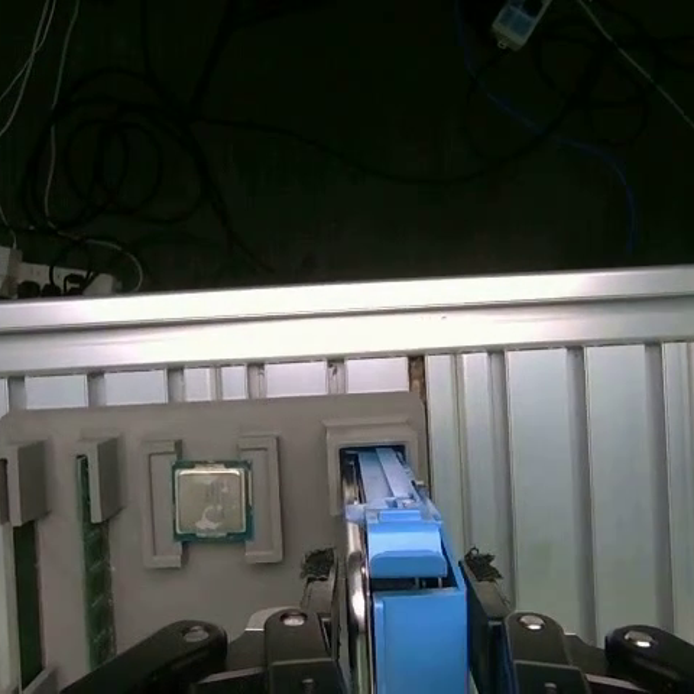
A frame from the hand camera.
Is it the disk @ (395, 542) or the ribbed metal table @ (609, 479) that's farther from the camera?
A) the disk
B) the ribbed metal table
B
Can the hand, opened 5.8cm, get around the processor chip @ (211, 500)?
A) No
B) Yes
B
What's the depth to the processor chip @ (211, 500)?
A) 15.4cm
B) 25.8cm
B
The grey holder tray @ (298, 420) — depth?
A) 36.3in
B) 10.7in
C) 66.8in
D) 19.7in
B
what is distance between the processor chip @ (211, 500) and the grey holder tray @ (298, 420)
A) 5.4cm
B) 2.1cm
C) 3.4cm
A
